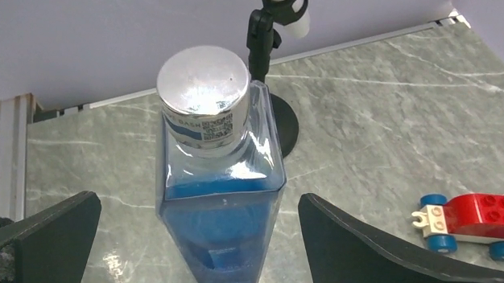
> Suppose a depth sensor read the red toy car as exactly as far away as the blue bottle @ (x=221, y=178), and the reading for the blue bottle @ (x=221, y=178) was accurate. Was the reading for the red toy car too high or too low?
Too low.
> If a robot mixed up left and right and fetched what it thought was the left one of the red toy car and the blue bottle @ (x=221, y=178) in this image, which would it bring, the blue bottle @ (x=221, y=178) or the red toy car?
The red toy car.
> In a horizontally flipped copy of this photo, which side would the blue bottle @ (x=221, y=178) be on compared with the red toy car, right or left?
Right.
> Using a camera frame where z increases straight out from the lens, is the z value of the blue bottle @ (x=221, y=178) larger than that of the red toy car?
No.
